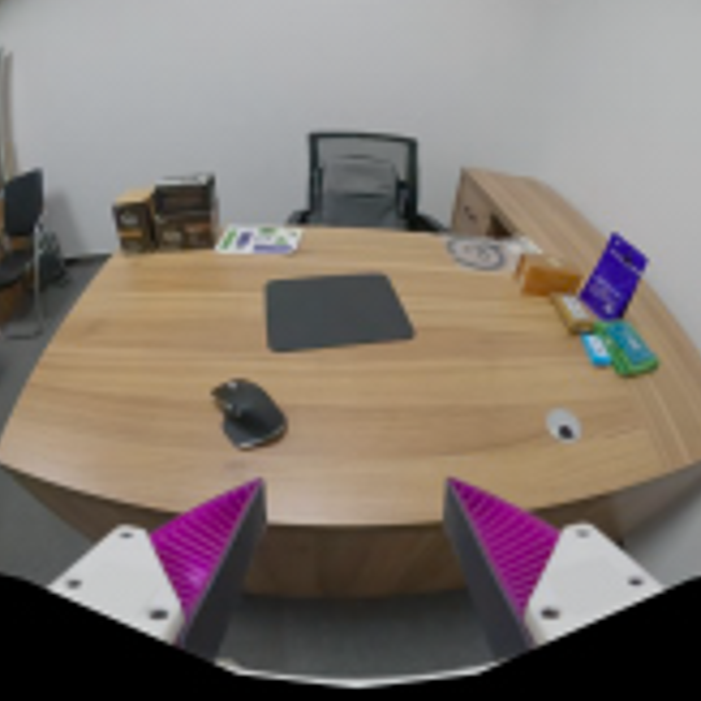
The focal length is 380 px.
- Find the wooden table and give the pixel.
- [135, 341]
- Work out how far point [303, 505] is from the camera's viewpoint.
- It's 0.428 metres away.
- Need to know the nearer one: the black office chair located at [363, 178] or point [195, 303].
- Point [195, 303], it seems.
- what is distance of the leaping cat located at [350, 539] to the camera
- I don't see a leaping cat.
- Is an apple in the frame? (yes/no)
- No
